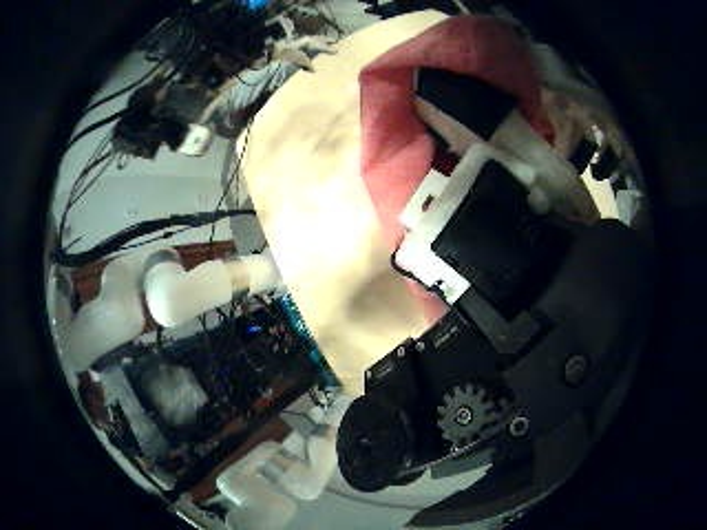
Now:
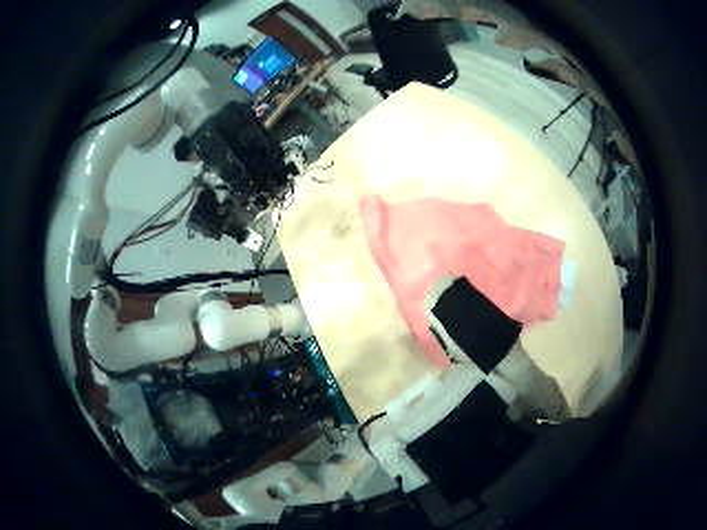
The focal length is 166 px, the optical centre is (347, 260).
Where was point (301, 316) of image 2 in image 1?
[273, 269]
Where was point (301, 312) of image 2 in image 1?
[273, 263]
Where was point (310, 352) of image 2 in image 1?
[286, 310]
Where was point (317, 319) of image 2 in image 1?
[293, 269]
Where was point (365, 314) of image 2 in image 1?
[358, 264]
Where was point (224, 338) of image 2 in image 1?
[172, 308]
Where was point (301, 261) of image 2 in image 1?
[272, 192]
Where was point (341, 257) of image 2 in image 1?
[325, 183]
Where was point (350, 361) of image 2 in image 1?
[336, 323]
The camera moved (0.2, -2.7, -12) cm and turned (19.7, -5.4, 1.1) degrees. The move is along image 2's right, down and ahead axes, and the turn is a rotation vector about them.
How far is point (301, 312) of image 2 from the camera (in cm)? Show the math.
Match in image 1: (273, 263)
Lens distortion: small
Corrected for the turn = (273, 263) rotated by (-19.7, 5.4, -1.1) degrees = (287, 323)
Parallax in x = 287 - 301 = -14 px
Pixels from centre = 287 - 347 = -60 px
Depth = (focal length * move right - pixels from centre * move ahead) / parallax = (166 * 0.2 - (-60) * (-12)) / (-14) = (33.2 - 720) / (-14) = -686.8 / (-14) = 49.1 cm
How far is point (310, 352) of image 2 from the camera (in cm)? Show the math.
Match in image 1: (286, 310)
Lens distortion: too large to triangulate
Depth: about 50.6 cm
